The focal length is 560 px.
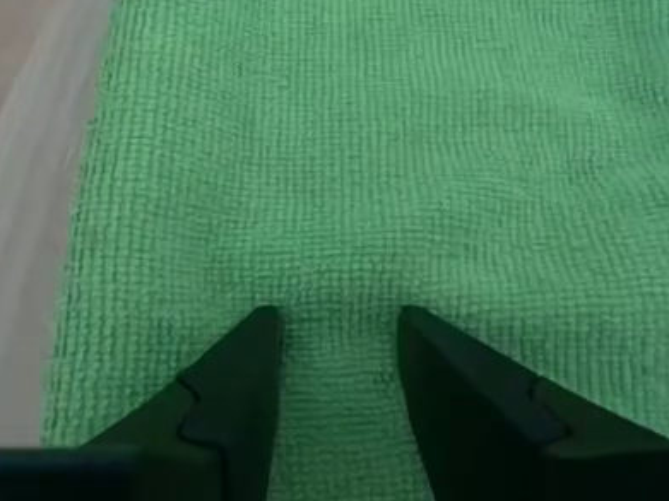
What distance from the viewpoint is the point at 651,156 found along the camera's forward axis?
12.3 centimetres

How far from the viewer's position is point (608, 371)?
10.9 centimetres

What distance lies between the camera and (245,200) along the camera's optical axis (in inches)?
4.45

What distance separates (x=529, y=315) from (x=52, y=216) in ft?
0.310

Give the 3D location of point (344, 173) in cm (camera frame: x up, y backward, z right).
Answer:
(1.6, -11.6, 0.2)

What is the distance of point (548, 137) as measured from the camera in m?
0.123

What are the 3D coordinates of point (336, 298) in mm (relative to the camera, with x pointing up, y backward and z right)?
(-9, -108, 0)

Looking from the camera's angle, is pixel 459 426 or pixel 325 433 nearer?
pixel 459 426

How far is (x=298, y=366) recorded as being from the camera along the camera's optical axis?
105 mm

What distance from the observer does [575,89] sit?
12.7 cm

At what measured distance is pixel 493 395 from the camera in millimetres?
72

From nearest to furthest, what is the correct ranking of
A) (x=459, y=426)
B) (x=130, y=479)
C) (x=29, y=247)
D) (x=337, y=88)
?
(x=130, y=479)
(x=459, y=426)
(x=29, y=247)
(x=337, y=88)

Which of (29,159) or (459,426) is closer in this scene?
(459,426)

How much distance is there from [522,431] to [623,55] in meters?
0.104

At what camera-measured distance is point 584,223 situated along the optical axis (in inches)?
4.59

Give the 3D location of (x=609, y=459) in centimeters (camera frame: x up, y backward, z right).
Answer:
(-1.8, -5.0, 2.4)

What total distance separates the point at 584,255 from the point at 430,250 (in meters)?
0.031

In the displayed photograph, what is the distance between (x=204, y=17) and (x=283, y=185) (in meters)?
0.044

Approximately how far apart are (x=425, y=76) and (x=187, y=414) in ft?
0.301

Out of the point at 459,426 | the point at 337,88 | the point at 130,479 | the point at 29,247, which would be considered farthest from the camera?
the point at 337,88

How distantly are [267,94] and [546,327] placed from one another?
0.075 metres

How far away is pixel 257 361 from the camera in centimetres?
8.0
